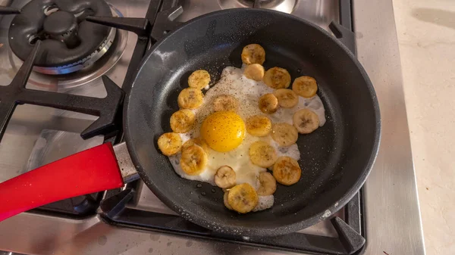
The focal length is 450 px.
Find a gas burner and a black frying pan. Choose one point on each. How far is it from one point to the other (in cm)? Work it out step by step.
Gas burner: at (83, 67), depth ≈ 48.7 cm
Black frying pan: at (318, 149), depth ≈ 47.8 cm
Offset in the image plane ≈ 26.7 cm
Depth offset = 48.7 − 47.8 = 0.9 cm
Distance = √(offset in the image plane² + depth offset²) = √(26.7² + 0.9²) = 26.7 cm
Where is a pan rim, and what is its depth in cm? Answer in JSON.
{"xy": [259, 228], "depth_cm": 38.1}
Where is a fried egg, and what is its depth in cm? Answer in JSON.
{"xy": [234, 130], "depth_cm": 46.3}
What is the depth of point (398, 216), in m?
0.42
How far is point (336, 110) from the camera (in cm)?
49.6
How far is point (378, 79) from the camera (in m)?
0.49
